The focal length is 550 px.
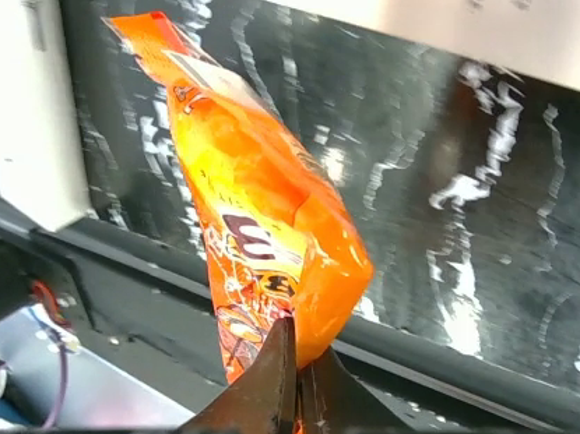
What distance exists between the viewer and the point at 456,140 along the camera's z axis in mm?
189

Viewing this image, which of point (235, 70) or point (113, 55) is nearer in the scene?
point (235, 70)

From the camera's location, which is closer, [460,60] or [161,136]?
[460,60]

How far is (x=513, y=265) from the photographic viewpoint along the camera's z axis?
19.6 cm

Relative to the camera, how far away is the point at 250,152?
0.364ft

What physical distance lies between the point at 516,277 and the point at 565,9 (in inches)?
4.19

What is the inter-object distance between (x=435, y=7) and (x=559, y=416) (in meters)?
0.184

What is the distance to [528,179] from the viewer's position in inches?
7.05

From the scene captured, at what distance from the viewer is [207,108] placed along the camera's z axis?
117 mm

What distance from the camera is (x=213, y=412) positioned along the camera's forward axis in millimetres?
82

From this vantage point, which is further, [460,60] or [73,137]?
[73,137]

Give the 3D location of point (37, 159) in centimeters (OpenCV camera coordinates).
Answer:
(-14.9, -3.3, 33.0)

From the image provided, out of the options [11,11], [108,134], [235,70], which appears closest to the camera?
[235,70]

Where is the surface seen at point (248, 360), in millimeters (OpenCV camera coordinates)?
(-12, 42, 158)

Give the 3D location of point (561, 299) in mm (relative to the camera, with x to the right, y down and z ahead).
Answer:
(97, 29, 190)

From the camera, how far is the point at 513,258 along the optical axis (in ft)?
0.640

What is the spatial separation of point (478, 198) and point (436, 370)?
10.7 centimetres

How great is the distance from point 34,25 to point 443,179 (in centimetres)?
22.3

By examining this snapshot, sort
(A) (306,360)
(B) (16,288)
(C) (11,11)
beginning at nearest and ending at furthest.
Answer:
(A) (306,360) → (C) (11,11) → (B) (16,288)

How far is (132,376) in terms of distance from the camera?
0.481 m

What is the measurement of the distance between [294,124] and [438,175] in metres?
0.066

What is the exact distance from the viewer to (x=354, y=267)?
3.84 inches

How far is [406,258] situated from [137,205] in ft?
0.613
